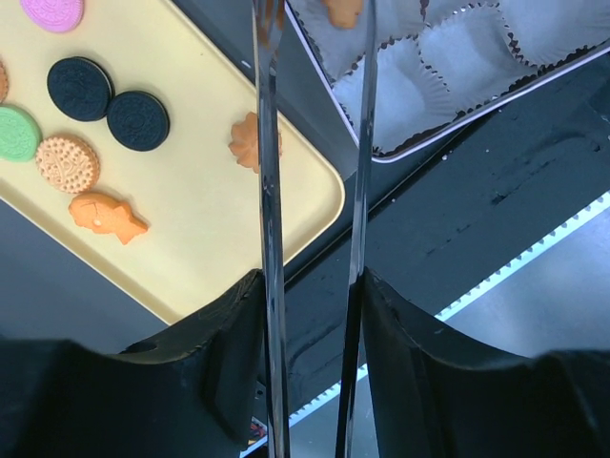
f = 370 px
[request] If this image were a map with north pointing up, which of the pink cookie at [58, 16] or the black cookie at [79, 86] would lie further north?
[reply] The pink cookie.
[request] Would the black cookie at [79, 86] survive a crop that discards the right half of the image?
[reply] Yes.
